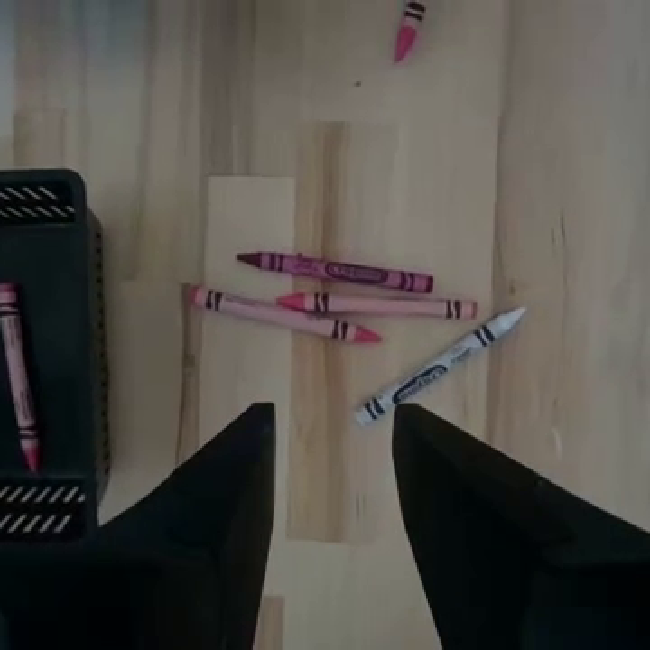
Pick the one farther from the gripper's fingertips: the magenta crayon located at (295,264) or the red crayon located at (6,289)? the red crayon
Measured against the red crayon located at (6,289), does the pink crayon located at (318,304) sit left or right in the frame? right
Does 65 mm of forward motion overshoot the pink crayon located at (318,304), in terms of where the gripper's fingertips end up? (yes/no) no
